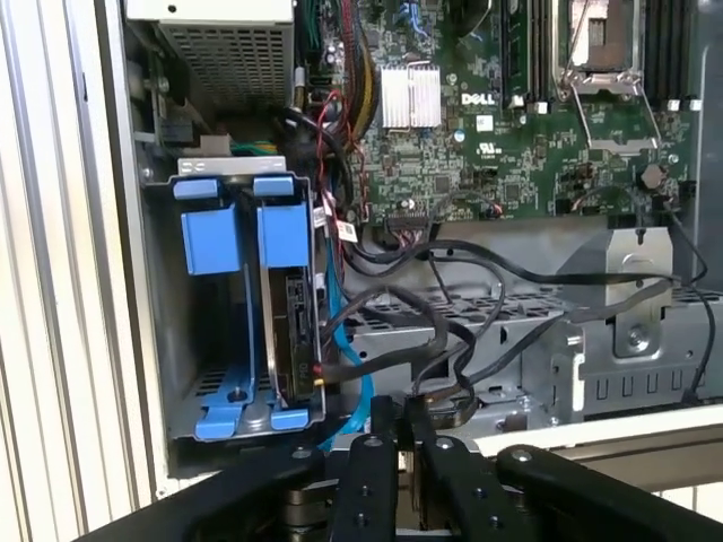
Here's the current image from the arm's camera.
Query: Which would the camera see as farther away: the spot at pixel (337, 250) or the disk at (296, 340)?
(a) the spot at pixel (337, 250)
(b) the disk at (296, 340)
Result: a
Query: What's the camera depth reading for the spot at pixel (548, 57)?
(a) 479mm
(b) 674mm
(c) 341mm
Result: c
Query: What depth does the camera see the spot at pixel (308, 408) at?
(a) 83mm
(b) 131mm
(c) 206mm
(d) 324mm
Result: c
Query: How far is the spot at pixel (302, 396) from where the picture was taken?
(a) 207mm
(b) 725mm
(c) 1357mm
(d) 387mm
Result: a
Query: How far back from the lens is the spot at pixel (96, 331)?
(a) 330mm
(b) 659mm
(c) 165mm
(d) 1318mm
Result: a
